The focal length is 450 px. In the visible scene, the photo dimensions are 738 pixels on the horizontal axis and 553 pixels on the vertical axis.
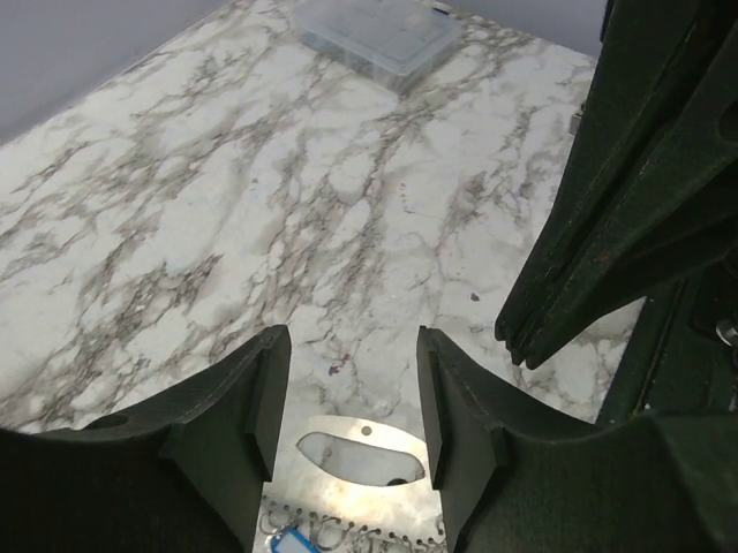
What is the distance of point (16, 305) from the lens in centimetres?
42.7

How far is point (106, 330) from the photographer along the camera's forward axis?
0.42 metres

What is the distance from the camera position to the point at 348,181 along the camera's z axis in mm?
514

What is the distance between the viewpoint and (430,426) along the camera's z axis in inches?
5.01

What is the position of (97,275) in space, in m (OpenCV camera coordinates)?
(-0.274, -0.006, 0.445)

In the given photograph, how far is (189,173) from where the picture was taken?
0.52 m

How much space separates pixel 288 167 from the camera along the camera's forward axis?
0.52 meters

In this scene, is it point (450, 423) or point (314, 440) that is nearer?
point (450, 423)

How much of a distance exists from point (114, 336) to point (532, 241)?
1.376ft

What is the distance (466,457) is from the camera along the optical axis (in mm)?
82

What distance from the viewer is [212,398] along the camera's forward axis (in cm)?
8.6

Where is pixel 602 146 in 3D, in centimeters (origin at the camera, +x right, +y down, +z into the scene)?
(6.1, -3.6, 11.8)

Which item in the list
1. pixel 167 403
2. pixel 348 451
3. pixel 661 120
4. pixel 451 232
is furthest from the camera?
pixel 451 232

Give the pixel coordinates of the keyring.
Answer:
[363,455]

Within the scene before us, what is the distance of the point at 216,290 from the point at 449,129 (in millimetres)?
340

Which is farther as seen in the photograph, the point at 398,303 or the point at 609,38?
the point at 398,303

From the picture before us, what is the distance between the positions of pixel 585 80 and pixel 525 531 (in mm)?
695

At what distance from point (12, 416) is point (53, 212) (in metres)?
0.22
